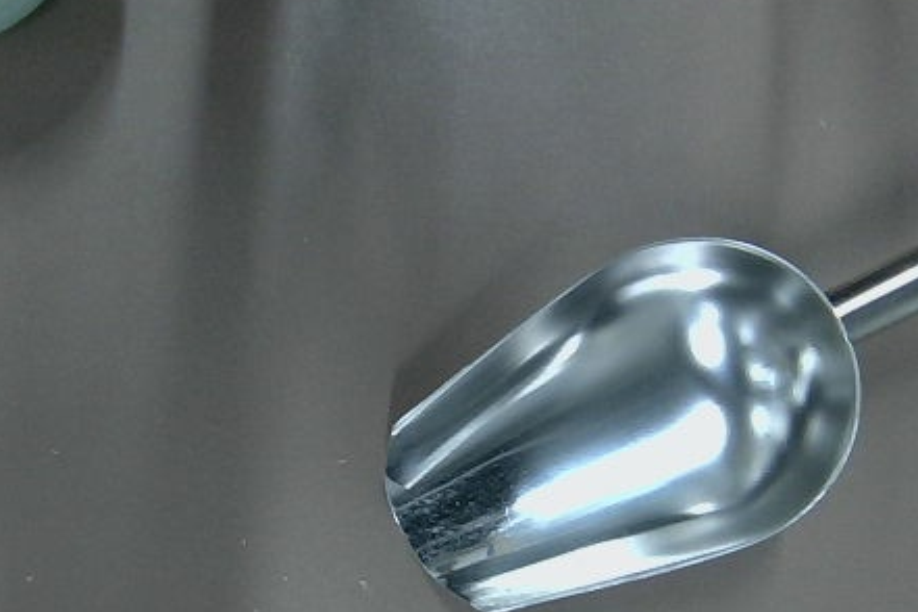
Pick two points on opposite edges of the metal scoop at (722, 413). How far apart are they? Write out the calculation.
Actual size ≈ 9.6 cm
Edges: (673, 241), (758, 540)
Apparent size = sqrt((758 - 673)^2 + (540 - 241)^2) = 311 px
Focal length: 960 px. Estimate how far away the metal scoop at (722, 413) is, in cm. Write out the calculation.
Distance = focal length * actual size / apparent size = 960 * 9.6 / 311 = 29.6 cm
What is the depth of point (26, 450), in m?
0.331
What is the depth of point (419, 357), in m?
0.331
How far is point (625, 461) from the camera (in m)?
0.306
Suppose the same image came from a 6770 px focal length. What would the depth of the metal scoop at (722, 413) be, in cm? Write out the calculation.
Distance = focal length * actual size / apparent size = 6770 * 9.6 / 311 = 209.0 cm
